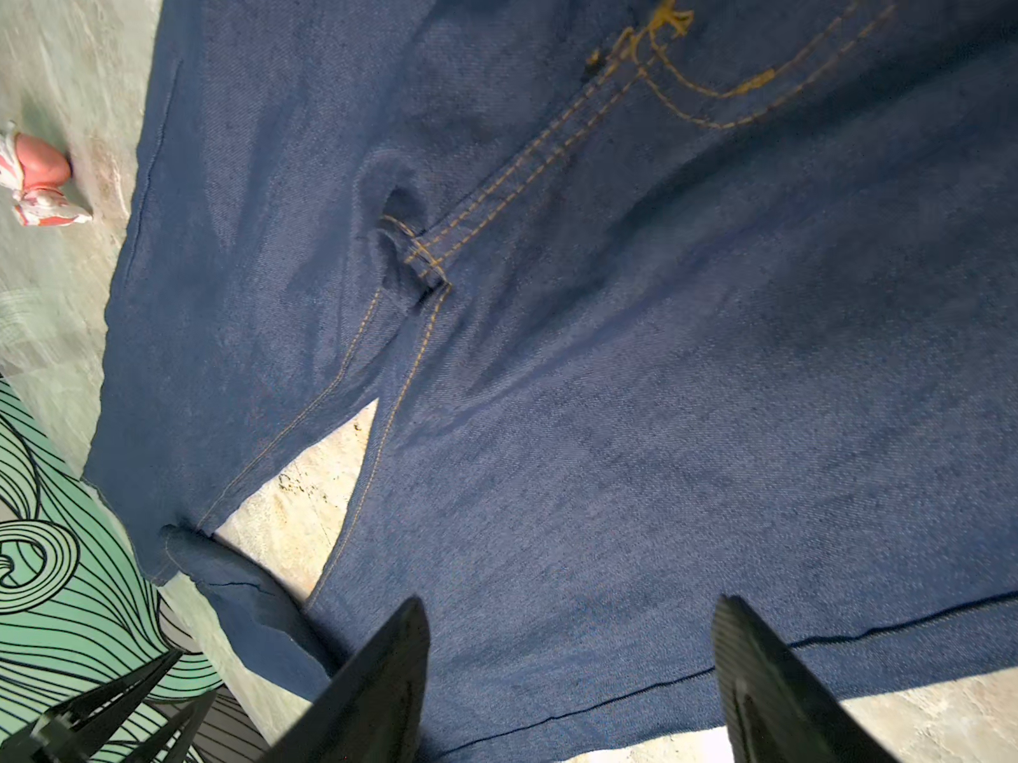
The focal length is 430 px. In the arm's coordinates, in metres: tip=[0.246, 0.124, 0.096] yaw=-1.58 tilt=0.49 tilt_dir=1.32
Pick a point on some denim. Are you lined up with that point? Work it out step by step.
Denim: pixel (728, 276)
Where the gripper would land: (666, 439)
Gap right in the picture: about 0.015 m
Gap up in the picture: about 0.059 m
Picture right, in the arm's axes = (cos(yaw), sin(yaw)) = (cos(-1.58), sin(-1.58)) = (-0.009, -1.000)
Picture up, in the arm's axes = (-sin(yaw), cos(yaw)) = (1.000, -0.009)
Move = gap right * picture right + gap up * picture up = 0.015 * (-0.009, -1.000) + 0.059 * (1.000, -0.009) = (0.059, -0.016) m
New position = tip + move = (0.246, 0.124) + (0.059, -0.016) = (0.305, 0.108) m
Distance to move = sqrt(0.059^2 + (-0.016)^2) = 0.061 m
Lined up (within 0.02 m)? 0.061 >= 0.02, so no
